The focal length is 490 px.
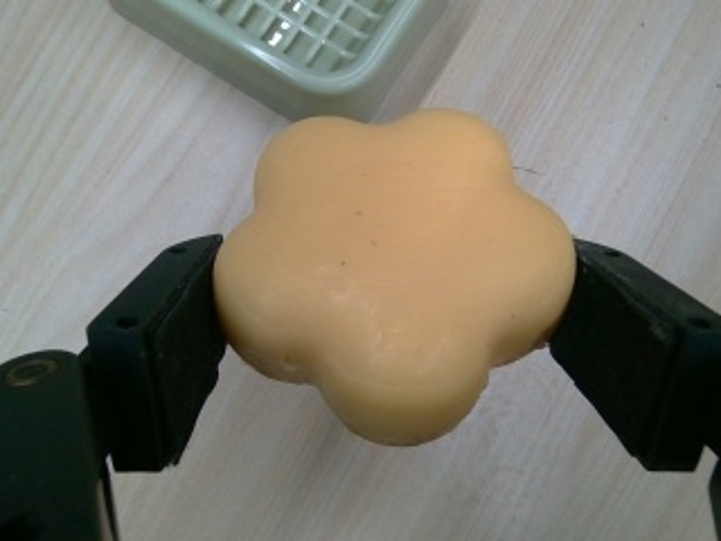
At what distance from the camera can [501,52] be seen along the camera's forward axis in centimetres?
19.0

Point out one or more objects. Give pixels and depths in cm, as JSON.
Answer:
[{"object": "soap", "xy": [393, 271], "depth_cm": 7.8}, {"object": "green dish", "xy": [298, 52], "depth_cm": 16.7}, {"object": "table", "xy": [16, 170], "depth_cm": 18.2}]

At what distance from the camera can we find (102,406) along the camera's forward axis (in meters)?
0.07

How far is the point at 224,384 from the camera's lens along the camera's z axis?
6.91 inches

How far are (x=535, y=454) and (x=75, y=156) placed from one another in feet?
0.67

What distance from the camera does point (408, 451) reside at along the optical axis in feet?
0.57

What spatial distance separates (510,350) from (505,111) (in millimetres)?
133

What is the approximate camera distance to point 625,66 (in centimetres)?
19.0

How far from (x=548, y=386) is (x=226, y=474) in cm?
12.0

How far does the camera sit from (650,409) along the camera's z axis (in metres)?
0.07

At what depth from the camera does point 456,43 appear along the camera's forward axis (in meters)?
0.19

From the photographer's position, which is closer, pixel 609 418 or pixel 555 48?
pixel 609 418

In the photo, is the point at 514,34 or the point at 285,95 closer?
the point at 285,95

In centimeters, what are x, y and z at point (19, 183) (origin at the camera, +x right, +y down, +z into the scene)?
(-12.9, -3.3, 18.2)

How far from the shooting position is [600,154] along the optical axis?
186 mm

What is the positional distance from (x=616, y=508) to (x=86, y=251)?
214mm

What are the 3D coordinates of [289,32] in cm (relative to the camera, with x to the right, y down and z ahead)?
(-2.4, -8.1, 16.5)

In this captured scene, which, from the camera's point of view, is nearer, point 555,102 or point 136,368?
point 136,368
